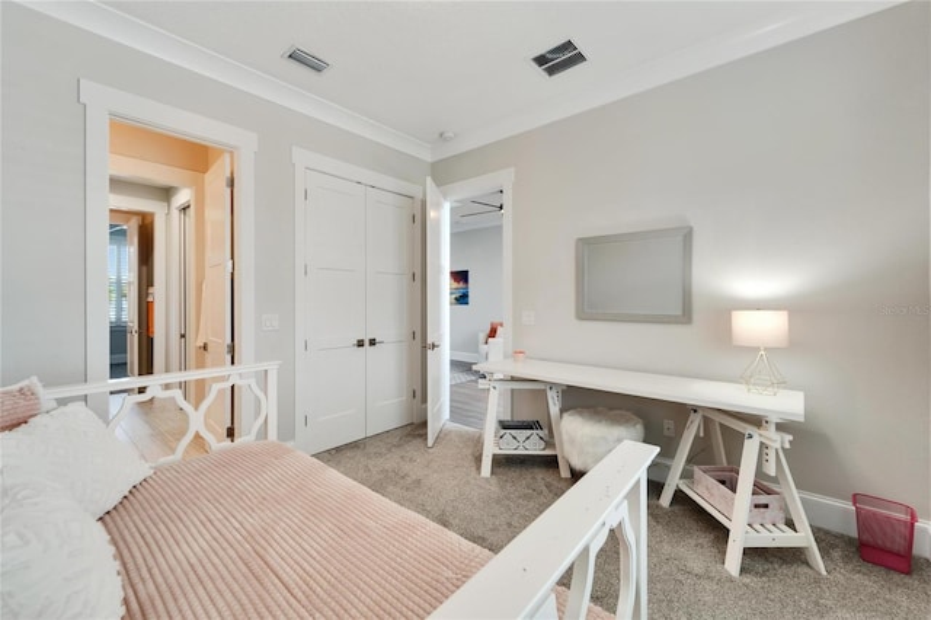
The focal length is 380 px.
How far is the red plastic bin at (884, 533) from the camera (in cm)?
173.0
